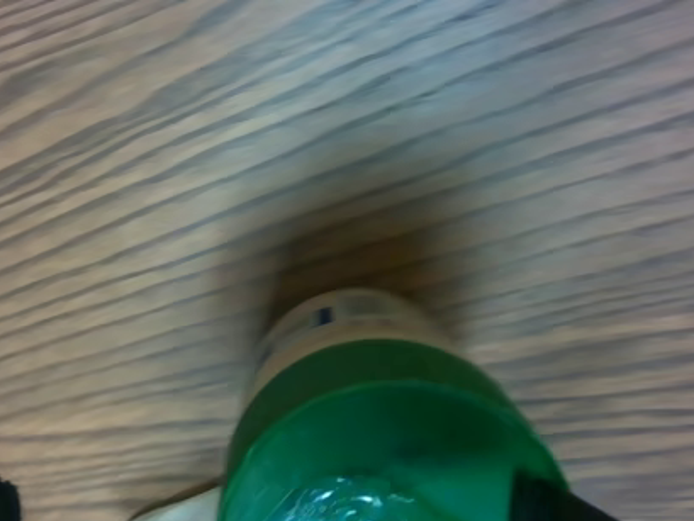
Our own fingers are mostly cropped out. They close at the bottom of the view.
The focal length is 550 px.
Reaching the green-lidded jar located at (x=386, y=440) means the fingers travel 2.0 cm to the right, 0.7 cm up and 0.9 cm forward.
